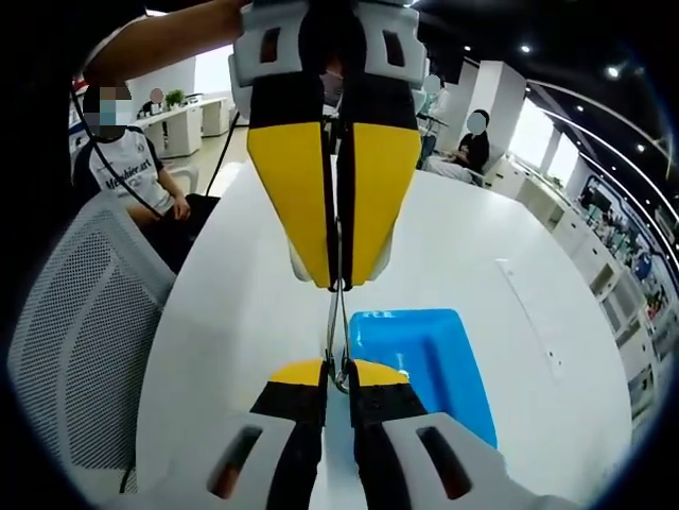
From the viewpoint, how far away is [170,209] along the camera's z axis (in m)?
0.632

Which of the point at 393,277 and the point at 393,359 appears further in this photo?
the point at 393,277

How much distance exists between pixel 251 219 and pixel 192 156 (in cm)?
307.2

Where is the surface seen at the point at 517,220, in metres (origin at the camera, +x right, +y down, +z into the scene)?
(0.633, -0.141, 0.622)

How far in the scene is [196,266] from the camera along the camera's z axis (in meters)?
0.265

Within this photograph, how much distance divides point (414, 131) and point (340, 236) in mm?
40

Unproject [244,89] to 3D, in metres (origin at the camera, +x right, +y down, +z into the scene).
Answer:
(-0.032, -0.056, 0.053)

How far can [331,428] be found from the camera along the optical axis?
162 millimetres

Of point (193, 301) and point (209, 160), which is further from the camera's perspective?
point (209, 160)

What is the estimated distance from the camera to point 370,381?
0.267 feet

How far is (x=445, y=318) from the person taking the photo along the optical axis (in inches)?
8.71

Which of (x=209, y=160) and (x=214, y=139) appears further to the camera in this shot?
(x=214, y=139)

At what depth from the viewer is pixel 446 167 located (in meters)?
1.757

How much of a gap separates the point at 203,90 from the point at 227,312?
189.95 inches

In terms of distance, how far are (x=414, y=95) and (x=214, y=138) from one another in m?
4.194

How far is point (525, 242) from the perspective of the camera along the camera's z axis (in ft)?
1.668

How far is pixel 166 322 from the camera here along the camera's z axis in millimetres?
196
